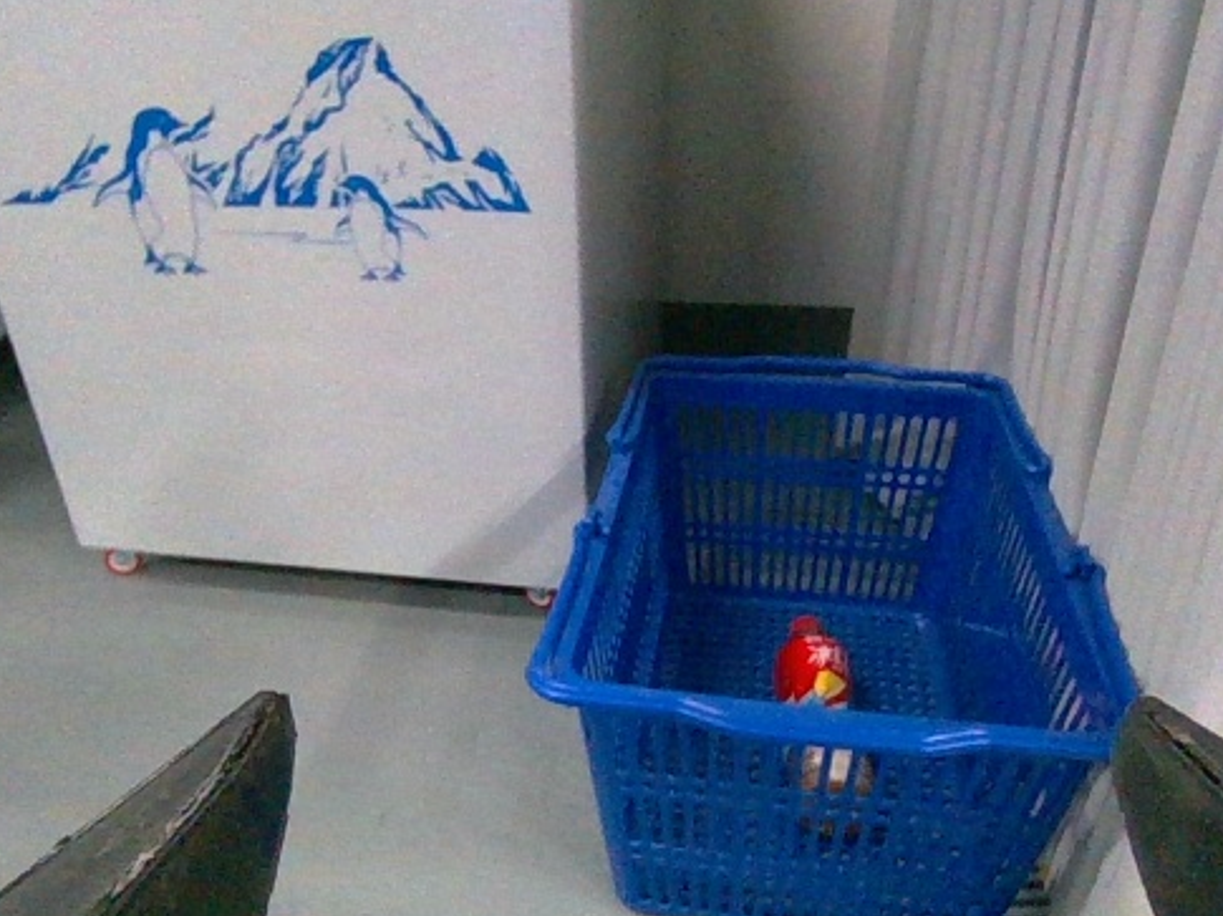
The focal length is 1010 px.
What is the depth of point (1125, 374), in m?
0.598
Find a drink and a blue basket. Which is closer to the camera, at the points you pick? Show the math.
Drink: pixel (815, 669), depth: about 80.9 cm
Blue basket: pixel (740, 836), depth: about 63.4 cm
Comparison: 63.4 < 80.9
Closer to the camera: blue basket
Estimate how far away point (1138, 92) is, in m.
0.556
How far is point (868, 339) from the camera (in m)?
1.232
